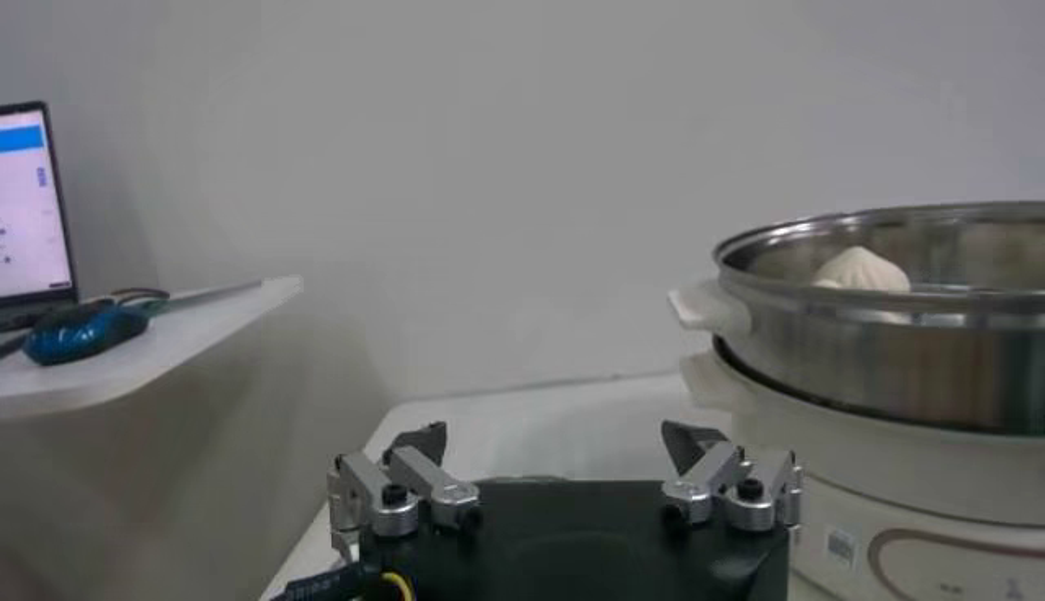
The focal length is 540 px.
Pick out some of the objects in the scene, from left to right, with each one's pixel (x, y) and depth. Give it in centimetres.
- laptop: [36, 260]; 64.9 cm
- blue computer mouse: [92, 329]; 41.7 cm
- white steamed bun: [853, 268]; 44.3 cm
- white electric steamer pot: [915, 422]; 28.0 cm
- stainless steel steamer basket: [965, 350]; 25.9 cm

